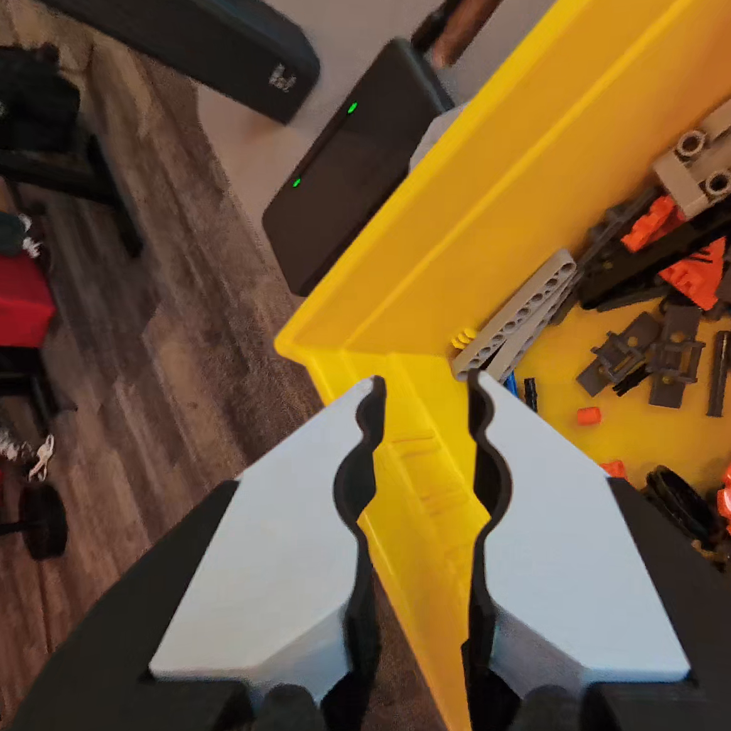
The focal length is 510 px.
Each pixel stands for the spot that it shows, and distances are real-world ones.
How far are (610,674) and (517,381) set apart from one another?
179 mm

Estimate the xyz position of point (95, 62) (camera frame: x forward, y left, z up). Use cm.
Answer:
(228.6, 100.6, 114.5)

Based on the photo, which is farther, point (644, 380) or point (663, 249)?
point (644, 380)

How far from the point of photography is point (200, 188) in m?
1.77

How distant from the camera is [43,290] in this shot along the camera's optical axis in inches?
99.96

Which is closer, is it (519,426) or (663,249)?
(519,426)

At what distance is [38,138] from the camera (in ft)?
7.09

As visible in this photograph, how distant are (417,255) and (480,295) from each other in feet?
0.15

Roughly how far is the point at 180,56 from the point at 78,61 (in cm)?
256.8

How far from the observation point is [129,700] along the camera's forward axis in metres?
0.06

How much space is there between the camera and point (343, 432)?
0.355ft

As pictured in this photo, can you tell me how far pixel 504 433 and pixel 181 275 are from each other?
1877 mm

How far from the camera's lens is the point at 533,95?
0.13 meters

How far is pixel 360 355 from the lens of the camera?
20.4 centimetres

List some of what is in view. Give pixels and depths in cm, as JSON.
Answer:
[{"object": "long grey holed beam", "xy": [519, 318], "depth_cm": 20.8}, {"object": "wood floor", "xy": [121, 343], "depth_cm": 214.8}, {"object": "yellow bin", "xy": [558, 135], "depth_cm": 14.5}]

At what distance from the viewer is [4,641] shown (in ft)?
10.61

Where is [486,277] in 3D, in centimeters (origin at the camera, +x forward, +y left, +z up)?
(19.3, -4.8, 3.2)
